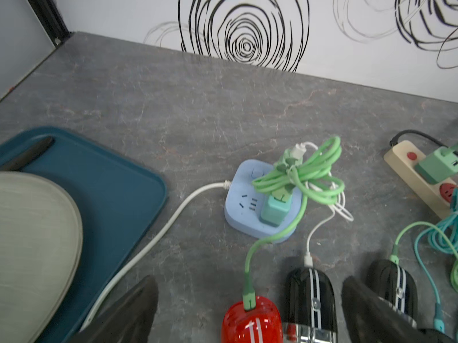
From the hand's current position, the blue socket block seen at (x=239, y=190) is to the left.
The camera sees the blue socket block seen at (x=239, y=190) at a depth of 25.6 cm.
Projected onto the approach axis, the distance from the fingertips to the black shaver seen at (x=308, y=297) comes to 6.4 cm.
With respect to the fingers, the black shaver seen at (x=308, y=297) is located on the right.
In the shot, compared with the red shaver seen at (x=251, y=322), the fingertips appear higher.
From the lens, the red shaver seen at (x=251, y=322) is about 16.0 cm away.
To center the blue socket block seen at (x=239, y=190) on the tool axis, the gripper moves 1.4 cm to the left and 4.7 cm down.
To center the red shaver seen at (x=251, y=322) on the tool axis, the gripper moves 0.1 cm to the right and 8.8 cm down.
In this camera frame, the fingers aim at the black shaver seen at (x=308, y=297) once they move down.
